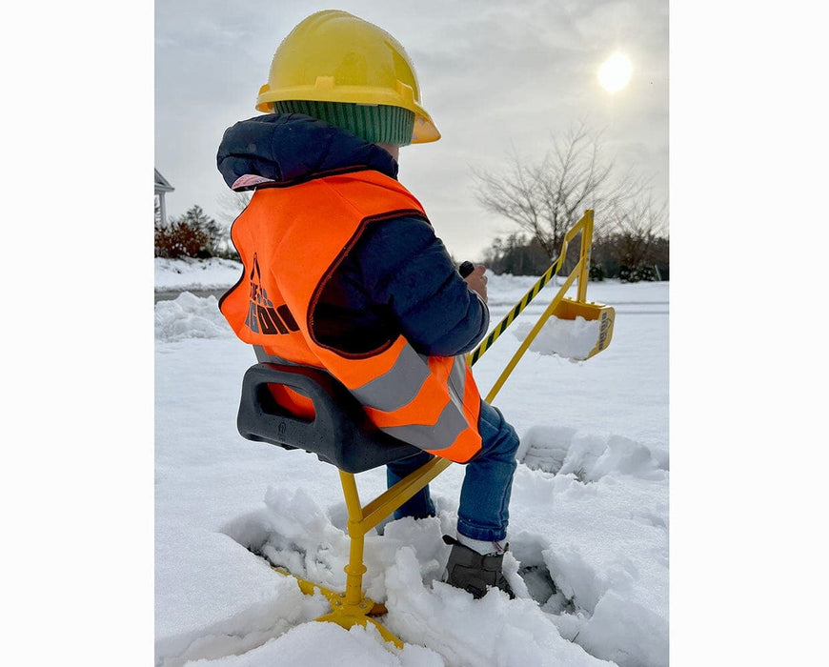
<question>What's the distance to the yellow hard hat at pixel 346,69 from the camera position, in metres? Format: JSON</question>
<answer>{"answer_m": 1.106}</answer>
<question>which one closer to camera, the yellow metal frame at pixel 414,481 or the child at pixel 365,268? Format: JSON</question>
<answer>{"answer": "child"}</answer>
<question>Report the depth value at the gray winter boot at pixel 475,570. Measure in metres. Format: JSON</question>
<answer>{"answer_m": 1.275}</answer>
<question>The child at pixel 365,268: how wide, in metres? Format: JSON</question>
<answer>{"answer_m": 0.305}</answer>
